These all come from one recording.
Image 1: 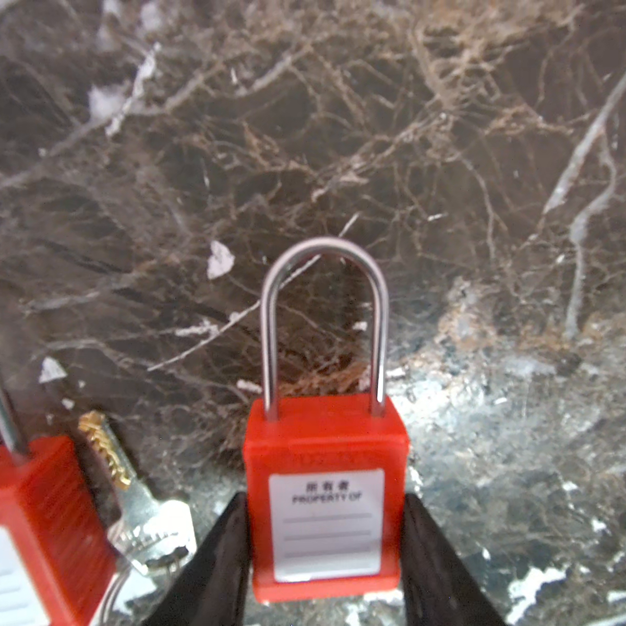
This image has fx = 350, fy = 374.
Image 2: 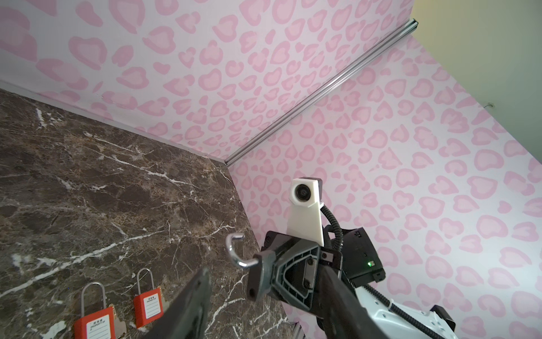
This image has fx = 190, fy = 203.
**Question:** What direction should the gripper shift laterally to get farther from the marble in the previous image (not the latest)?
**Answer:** Left

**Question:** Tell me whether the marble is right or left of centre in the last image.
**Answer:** Left

